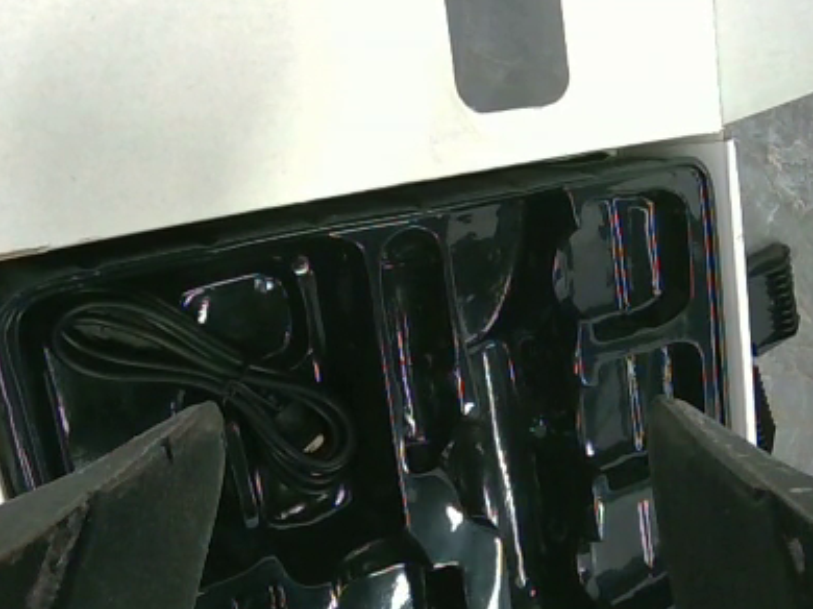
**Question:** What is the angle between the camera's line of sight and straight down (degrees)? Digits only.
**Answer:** 29

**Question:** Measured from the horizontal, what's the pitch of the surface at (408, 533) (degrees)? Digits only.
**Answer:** 17

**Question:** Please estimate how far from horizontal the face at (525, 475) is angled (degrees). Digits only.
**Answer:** 14

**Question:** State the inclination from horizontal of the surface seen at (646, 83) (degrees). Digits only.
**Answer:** 1

